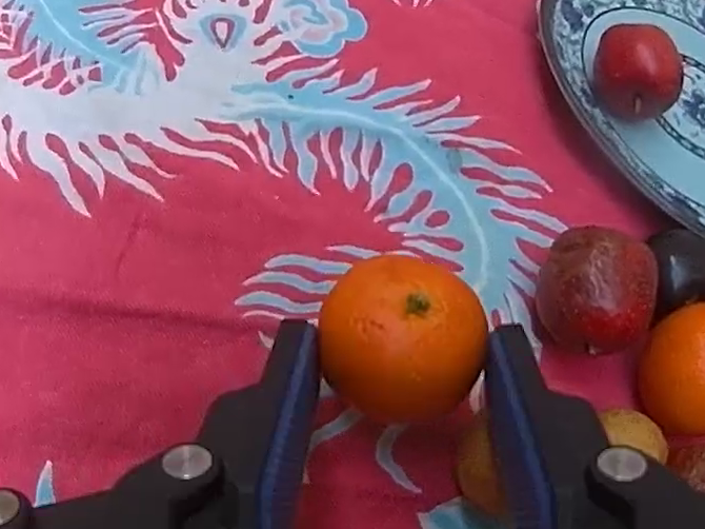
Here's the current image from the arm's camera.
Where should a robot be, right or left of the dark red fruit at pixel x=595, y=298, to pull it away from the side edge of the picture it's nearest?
left
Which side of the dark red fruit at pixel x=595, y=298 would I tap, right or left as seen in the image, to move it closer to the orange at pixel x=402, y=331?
right
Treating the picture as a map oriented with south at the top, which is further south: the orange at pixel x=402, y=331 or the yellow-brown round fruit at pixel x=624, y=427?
the orange
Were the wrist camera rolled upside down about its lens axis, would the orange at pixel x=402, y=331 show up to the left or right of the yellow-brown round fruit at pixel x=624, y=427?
right
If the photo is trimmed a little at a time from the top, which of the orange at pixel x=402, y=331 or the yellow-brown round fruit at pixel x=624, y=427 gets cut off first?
the orange
